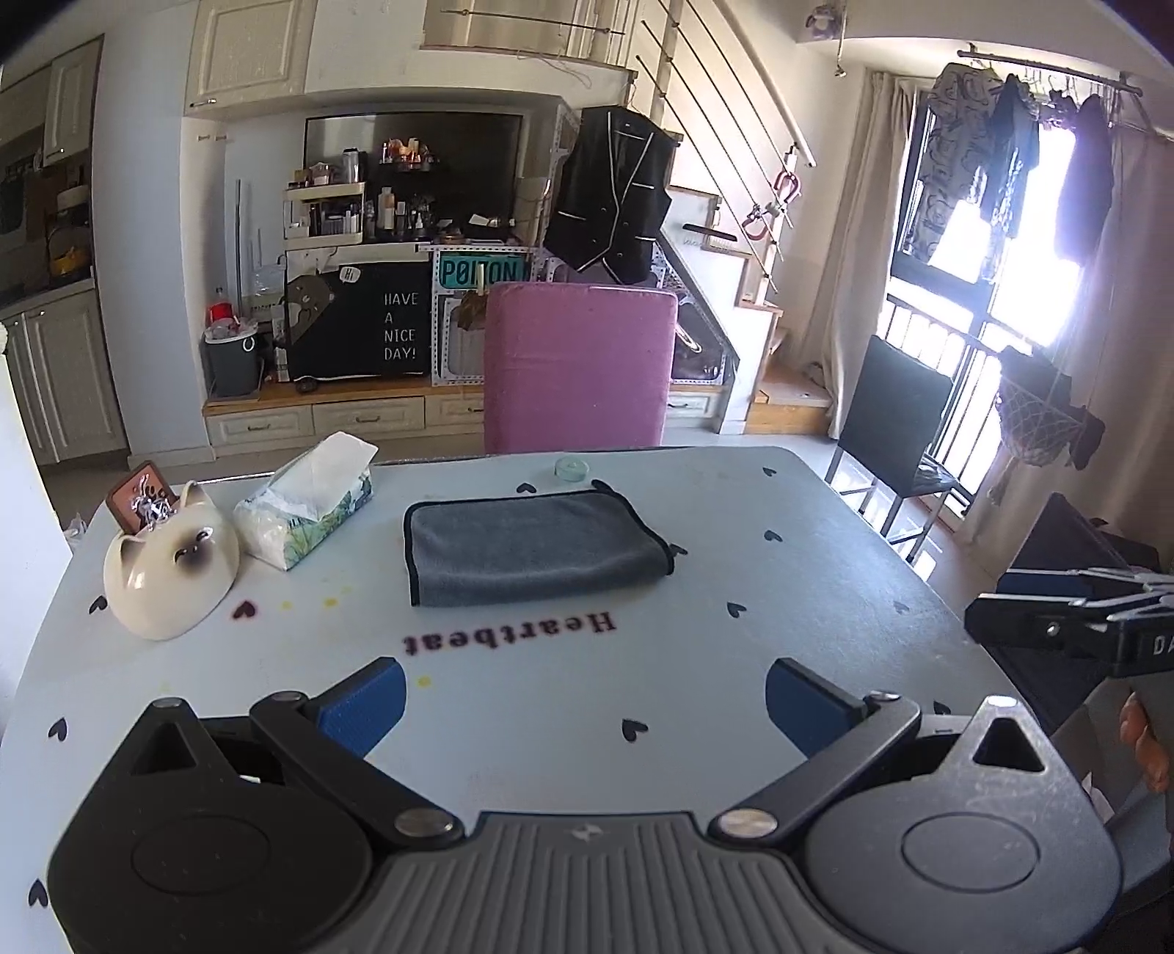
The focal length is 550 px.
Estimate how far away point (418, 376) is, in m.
2.159
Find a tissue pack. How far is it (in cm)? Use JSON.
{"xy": [308, 500], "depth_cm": 57.5}
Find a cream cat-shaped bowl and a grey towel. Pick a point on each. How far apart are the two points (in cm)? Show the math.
Cream cat-shaped bowl: at (171, 562), depth ~ 42.8 cm
Grey towel: at (532, 547), depth ~ 63.9 cm
Gap in the image plane ~ 34.7 cm
Depth gap = 63.9 - 42.8 = 21.1 cm
Distance = sqrt(gap in the image plane**2 + depth gap**2) = sqrt(34.7**2 + 21.1**2) = 40.6 cm
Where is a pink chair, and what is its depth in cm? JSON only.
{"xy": [579, 366], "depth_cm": 200.4}
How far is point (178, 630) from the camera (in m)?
0.450
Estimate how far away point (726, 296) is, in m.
2.245
